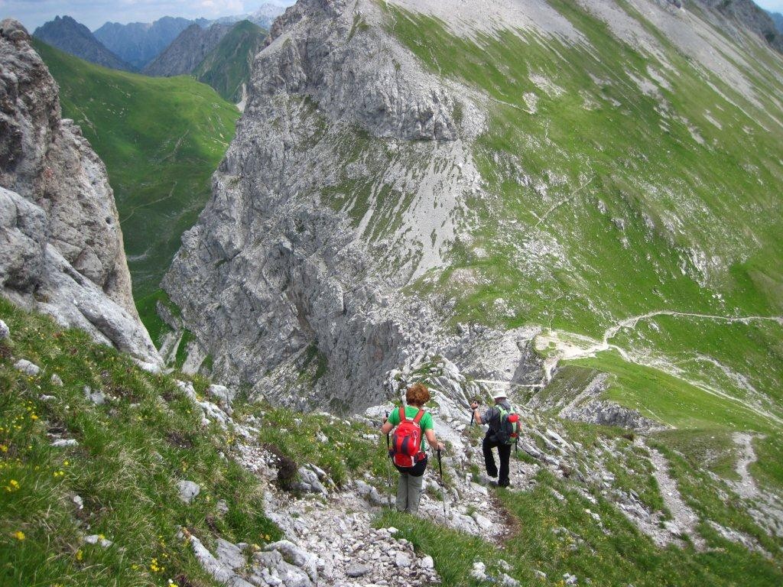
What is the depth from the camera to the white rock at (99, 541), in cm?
611.3
